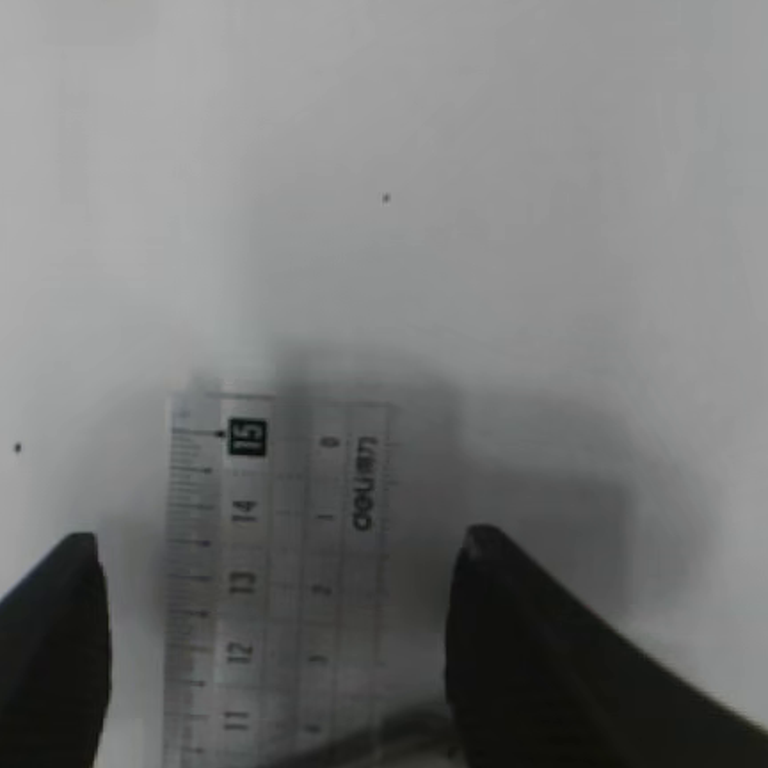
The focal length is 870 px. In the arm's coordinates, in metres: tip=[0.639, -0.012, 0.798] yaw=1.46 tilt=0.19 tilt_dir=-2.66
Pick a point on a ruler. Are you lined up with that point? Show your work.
Ruler: at (280, 566)
Where the gripper would land: (274, 546)
Offset right in the image ≈ 0.000 m
Offset up in the image ≈ -0.003 m
Image right, in the arm's axes = (cos(yaw), sin(yaw)) = (cos(1.46), sin(1.46)) = (0.111, 0.994)
Image up, in the arm's axes = (-sin(yaw), cos(yaw)) = (-0.994, 0.111)
Move = offset right × image right + offset up × image up = 0.000 × (0.111, 0.994) + (-0.003) × (-0.994, 0.111) = (0.003, 0.000) m
Target = tip + move = (0.639, -0.012) + (0.003, 0.000) = (0.642, -0.012) m
Length of the move = √(0.003² + 0.000²) = 0.003 m
Lined up (within 0.02 m)? 0.003 < 0.02, so yes
